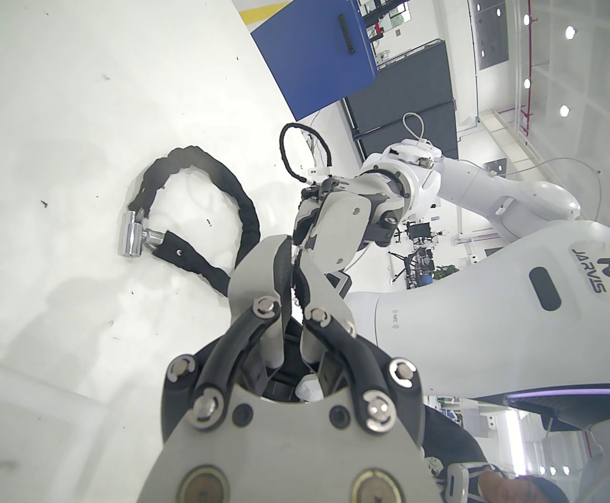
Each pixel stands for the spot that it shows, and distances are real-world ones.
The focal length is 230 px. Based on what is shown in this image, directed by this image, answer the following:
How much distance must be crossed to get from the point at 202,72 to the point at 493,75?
7713mm

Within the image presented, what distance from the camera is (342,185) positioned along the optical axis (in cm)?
21.1

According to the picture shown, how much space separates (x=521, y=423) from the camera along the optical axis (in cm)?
354.2

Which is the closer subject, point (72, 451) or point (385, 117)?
point (72, 451)

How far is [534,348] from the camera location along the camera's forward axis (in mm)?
288

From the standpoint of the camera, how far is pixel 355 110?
371.7 cm

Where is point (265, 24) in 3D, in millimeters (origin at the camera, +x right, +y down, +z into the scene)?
(-110, -964, 891)

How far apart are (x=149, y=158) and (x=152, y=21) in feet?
0.759

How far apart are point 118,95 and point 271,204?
304 millimetres

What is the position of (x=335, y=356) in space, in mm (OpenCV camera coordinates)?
(15, 34, 77)

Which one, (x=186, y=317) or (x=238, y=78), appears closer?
(x=186, y=317)

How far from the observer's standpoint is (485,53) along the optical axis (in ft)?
14.807

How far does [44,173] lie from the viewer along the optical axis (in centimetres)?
18.9

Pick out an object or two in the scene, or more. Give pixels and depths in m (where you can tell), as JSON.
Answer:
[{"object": "thin metal key", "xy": [297, 247]}, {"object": "lock", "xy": [131, 234], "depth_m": 0.235}]

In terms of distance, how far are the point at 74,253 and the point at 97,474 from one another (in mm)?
202

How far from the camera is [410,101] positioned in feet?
11.045

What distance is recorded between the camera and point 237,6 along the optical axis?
1620 millimetres

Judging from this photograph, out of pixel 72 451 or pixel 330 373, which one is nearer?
pixel 330 373
